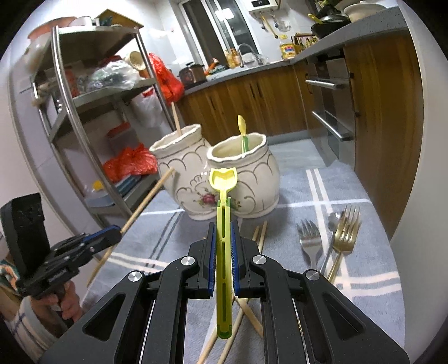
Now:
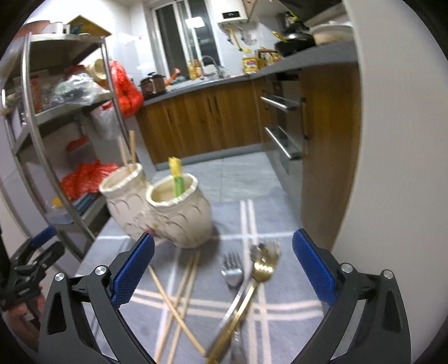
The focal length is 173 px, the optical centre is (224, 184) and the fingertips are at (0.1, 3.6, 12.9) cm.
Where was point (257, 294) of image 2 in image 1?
[339, 267]
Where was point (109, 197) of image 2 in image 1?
[161, 157]
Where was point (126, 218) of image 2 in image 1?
[180, 181]
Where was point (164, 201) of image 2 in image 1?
[231, 156]
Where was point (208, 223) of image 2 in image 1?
[276, 187]
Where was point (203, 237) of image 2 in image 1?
[271, 204]
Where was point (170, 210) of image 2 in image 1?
[238, 166]
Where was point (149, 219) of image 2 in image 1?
[209, 181]
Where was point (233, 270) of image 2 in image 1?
[310, 240]
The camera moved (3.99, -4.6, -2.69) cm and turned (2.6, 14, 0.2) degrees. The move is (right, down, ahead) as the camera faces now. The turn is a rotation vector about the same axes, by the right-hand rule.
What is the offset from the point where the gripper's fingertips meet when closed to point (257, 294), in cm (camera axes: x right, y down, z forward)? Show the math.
Match in image 1: (339, 267)
Lens distortion: too large to triangulate
Estimated depth ≈ 17.8 cm
Right of the camera ≈ 4.1 cm
Down from the camera ≈ 13.5 cm
Offset = (right, down, depth) - fingertips = (4.1, 13.5, 17.8) - (0.1, 3.6, 12.9) = (4.0, 9.9, 4.9) cm
Would the fingertips close on that exact spot? no
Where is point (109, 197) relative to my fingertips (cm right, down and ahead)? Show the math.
Match in image 1: (161, 157)
Lens distortion: too large to triangulate
Estimated depth ≈ 21.9 cm
Right of the camera ≈ -17.3 cm
Down from the camera ≈ 1.9 cm
Offset = (right, down, depth) - fingertips = (-17.3, 1.9, 21.9) - (0.1, 3.6, 12.9) = (-17.4, -1.7, 9.0) cm
Would the fingertips close on that exact spot? no
